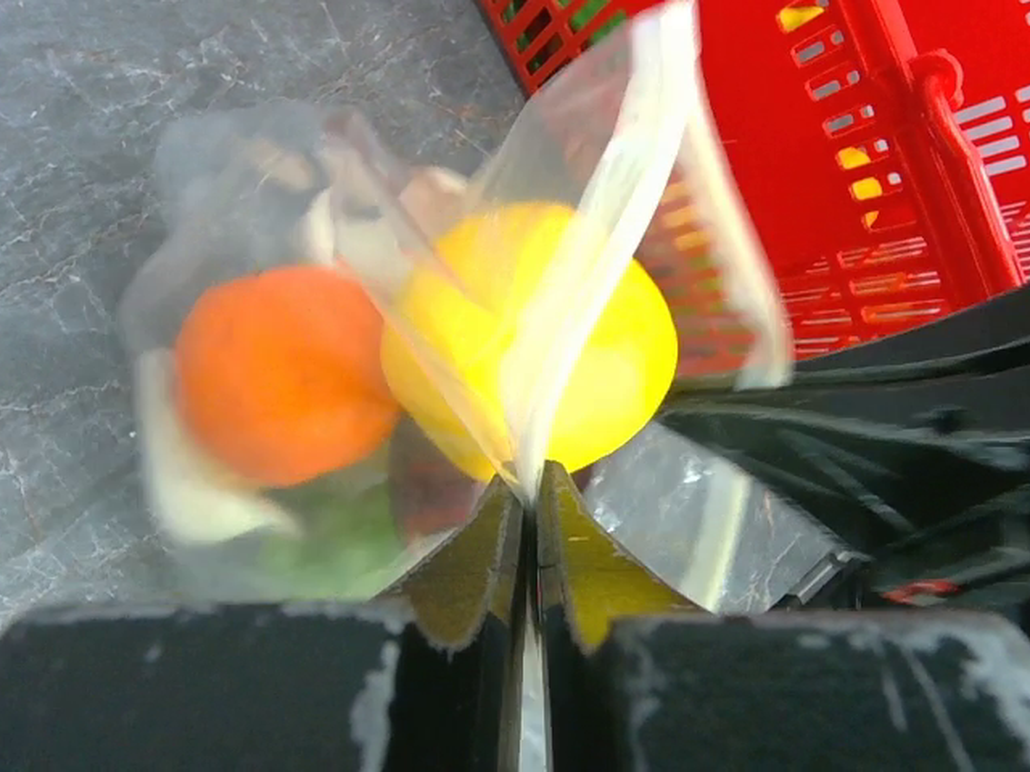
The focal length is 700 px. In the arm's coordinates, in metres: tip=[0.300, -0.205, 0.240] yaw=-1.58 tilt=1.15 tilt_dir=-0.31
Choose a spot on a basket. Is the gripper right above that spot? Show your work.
Basket: pixel (953, 137)
Spot straight below the gripper: (278, 495)
Error right in the image ≈ 0.177 m
Error up in the image ≈ 0.129 m
Image right, in the arm's axes = (cos(yaw), sin(yaw)) = (cos(-1.58), sin(-1.58)) = (-0.009, -1.000)
Image up, in the arm's axes = (-sin(yaw), cos(yaw)) = (1.000, -0.009)
Move = error right · image right + error up · image up = 0.177 · (-0.009, -1.000) + 0.129 · (1.000, -0.009) = (0.127, -0.178) m
New position = tip + move = (0.300, -0.205) + (0.127, -0.178) = (0.427, -0.383) m
Distance to move = √(0.127² + (-0.178)²) = 0.219 m
Lined up (within 0.02 m)? 0.219 ≥ 0.02, so no
